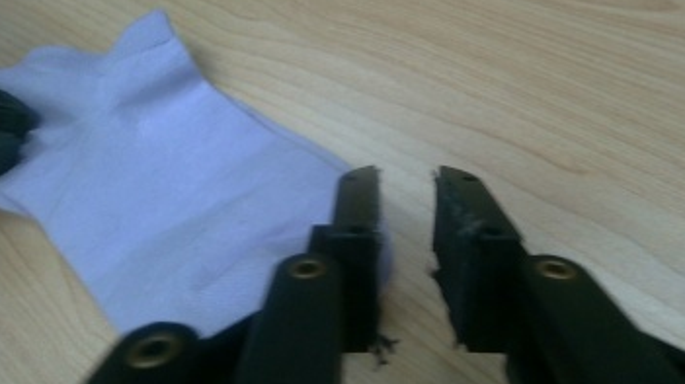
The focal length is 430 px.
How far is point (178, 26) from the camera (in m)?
0.21
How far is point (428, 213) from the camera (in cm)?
15.2
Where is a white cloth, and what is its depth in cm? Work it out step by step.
Position in the image: (176, 192)
Endpoints: (62, 254), (205, 82)
Apparent size = sqrt((205 - 62)^2 + (254 - 82)^2) = 224 px
Real size: about 8.6 cm
Distance from the camera = focal length * real size / apparent size = 430 * 8.6 / 224 = 16.5 cm
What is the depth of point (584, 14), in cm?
18.5
